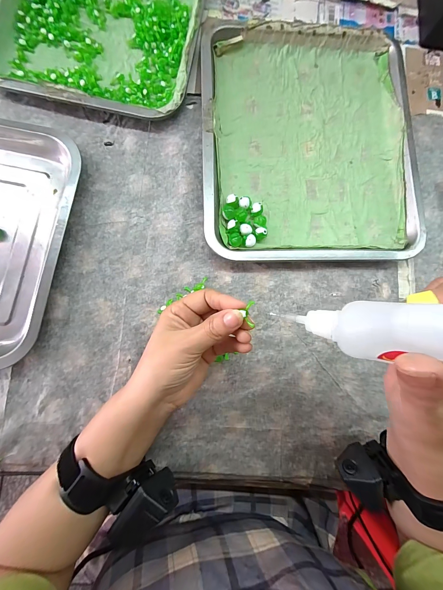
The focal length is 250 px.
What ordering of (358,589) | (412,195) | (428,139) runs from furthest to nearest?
(428,139) > (412,195) > (358,589)

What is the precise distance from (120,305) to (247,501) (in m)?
0.295

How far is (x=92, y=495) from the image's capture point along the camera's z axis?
0.203 m

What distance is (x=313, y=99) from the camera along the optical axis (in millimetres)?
332

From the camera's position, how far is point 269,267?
0.975 feet

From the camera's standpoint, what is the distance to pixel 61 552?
0.685ft

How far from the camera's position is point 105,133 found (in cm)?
30.7

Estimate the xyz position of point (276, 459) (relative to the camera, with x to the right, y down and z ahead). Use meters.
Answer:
(0.059, 0.177, 0.269)

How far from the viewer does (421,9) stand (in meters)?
0.355

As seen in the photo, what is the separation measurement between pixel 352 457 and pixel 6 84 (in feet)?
1.752

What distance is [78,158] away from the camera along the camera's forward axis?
277mm

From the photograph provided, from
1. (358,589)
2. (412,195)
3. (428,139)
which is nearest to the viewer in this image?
(358,589)

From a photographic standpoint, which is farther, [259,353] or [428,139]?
[428,139]

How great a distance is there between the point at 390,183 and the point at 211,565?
448mm

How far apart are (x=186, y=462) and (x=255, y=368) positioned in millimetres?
121

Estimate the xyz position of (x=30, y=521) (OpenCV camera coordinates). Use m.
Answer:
(-0.156, 0.185, 0.205)

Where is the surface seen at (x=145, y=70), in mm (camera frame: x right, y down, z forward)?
(-96, -281, 314)

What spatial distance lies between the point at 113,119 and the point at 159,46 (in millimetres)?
112

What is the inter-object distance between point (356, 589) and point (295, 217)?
350 mm

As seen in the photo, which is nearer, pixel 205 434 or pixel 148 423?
pixel 148 423

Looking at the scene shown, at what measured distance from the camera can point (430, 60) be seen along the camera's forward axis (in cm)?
35.4

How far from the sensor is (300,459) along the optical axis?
27.0cm
